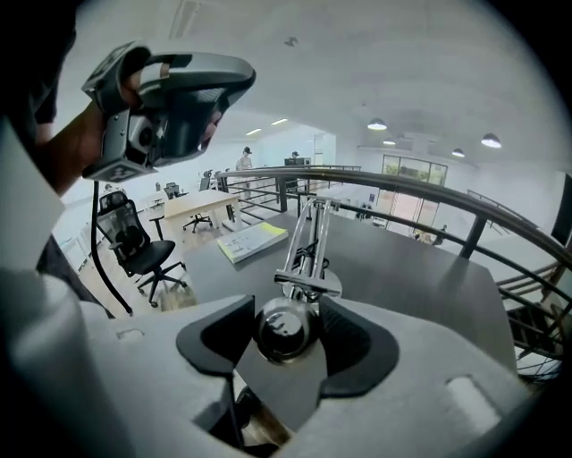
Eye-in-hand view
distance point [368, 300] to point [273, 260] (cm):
31.2
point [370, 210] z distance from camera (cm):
76.1
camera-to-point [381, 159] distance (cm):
535.6
